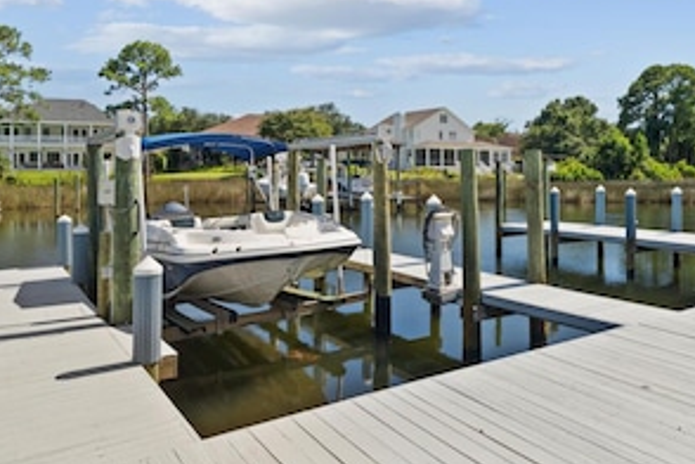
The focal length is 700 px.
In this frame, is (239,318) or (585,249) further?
(585,249)

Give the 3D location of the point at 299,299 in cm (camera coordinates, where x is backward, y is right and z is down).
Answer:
(-1076, -62, 95)

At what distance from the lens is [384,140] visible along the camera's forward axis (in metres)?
9.28

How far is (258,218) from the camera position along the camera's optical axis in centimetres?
952

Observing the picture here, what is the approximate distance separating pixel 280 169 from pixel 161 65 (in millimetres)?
39370

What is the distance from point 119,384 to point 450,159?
47193 millimetres

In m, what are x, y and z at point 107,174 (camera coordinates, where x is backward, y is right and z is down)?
(-10.12, -3.08, -0.82)

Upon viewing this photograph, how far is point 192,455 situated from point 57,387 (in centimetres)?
206

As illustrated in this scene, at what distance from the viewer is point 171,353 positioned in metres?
6.44

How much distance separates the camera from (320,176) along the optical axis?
52.3 feet

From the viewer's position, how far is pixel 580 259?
1633 centimetres

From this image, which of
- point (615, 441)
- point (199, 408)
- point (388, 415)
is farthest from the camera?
point (199, 408)

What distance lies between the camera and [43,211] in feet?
112

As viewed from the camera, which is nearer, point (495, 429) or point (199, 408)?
point (495, 429)

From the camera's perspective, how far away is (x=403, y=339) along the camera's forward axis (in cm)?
1009

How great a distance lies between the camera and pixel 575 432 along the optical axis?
12.9 ft

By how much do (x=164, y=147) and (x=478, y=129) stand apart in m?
60.2

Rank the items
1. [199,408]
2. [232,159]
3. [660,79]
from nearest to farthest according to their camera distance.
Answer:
[199,408] < [232,159] < [660,79]

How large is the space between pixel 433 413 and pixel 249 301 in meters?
5.40

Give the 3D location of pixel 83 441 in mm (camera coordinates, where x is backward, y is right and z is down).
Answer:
(-4592, -1468, 1189)

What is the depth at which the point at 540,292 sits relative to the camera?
28.8ft

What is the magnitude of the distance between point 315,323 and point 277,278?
7.62 feet
